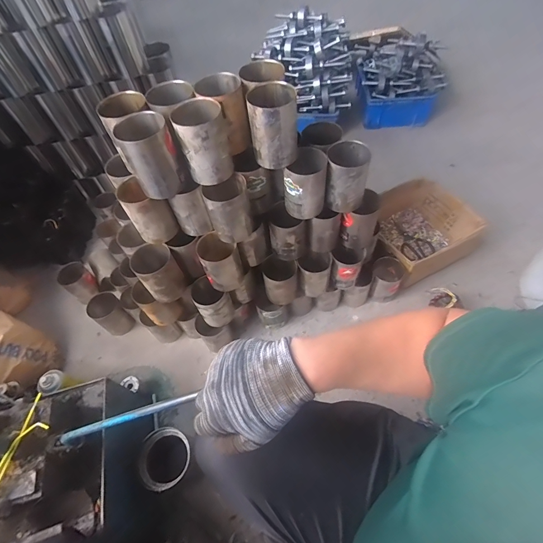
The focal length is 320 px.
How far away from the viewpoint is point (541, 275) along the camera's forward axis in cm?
87.9

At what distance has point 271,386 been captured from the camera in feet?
1.06

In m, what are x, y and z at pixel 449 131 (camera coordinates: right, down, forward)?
(0.812, -0.638, 1.479)

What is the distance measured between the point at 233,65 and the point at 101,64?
1098mm

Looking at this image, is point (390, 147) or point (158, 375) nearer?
point (158, 375)

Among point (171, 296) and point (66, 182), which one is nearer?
point (171, 296)

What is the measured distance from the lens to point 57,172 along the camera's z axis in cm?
123.2

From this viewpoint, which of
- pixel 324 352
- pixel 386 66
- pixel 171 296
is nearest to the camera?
pixel 324 352

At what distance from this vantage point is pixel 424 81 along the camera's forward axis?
138.9cm

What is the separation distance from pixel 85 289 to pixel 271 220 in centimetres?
70.1

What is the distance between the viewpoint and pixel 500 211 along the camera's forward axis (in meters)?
1.49

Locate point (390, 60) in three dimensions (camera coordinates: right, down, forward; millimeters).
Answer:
(512, -910, 1399)

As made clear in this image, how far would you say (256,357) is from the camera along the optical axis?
343 millimetres

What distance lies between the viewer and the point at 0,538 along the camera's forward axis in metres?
0.51

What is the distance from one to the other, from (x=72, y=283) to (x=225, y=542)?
84.6 cm

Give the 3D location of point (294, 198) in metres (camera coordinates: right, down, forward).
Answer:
(0.050, -0.161, 0.716)

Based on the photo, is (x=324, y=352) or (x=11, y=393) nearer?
(x=324, y=352)

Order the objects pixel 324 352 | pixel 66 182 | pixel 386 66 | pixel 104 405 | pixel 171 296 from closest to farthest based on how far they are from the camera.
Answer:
pixel 324 352
pixel 104 405
pixel 171 296
pixel 66 182
pixel 386 66

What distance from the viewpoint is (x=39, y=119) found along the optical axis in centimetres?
106.7

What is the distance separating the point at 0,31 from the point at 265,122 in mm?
880

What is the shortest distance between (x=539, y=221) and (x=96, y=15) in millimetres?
1781

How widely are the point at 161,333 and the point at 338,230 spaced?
585mm

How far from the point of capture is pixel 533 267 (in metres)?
0.93
